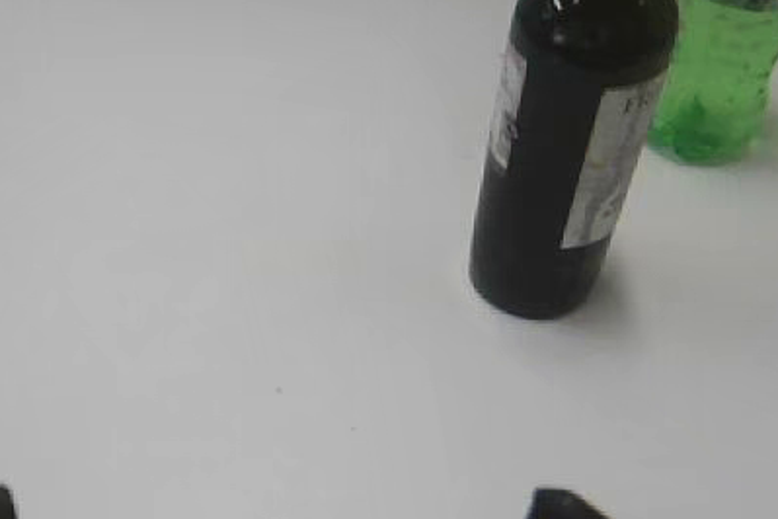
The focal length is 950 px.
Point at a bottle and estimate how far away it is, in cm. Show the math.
Position in the image: (595, 22)
Opposite edges: (504, 64), (654, 106)
Size in the image = √((654 − 504)² + (106 − 64)²) = 156 px
Real size ≈ 5.6 cm
Distance = focal length × real size / size in the image = 950 × 5.6 / 156 = 34.1 cm
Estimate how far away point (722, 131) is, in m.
0.481
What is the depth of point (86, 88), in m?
0.567
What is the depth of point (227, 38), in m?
0.599
